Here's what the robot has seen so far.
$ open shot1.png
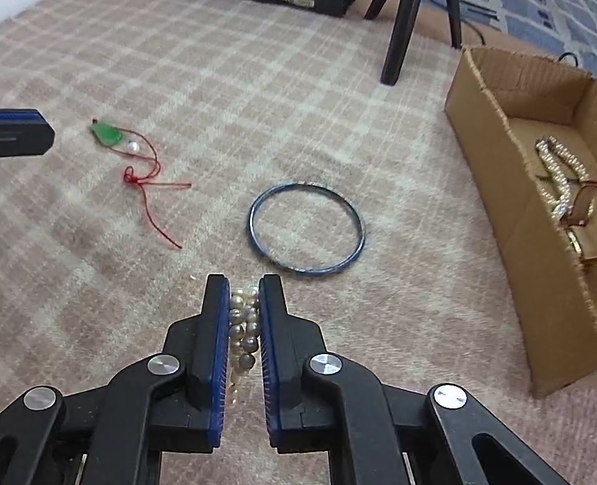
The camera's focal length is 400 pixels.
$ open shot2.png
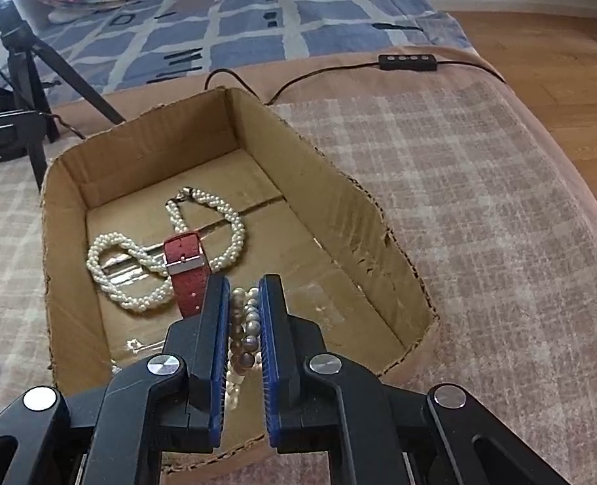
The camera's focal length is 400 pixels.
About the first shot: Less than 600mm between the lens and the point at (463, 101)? Yes.
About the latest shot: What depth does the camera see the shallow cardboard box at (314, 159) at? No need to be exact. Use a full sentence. The photo places the shallow cardboard box at (314, 159) at a depth of 243mm.
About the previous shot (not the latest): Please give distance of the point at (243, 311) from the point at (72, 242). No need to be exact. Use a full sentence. Going straight from the point at (243, 311) to the point at (72, 242) covers 154mm.
